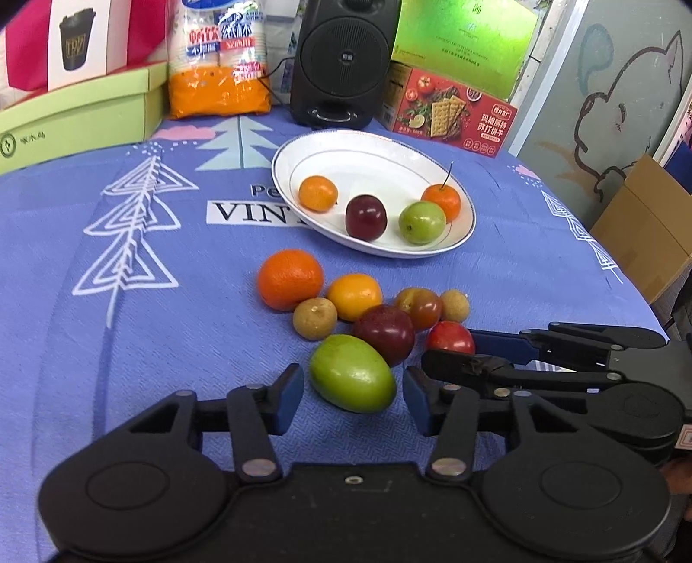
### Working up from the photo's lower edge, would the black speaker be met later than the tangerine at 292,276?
yes

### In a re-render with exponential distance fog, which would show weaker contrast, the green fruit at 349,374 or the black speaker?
the black speaker

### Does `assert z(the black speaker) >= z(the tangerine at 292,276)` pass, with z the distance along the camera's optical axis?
yes

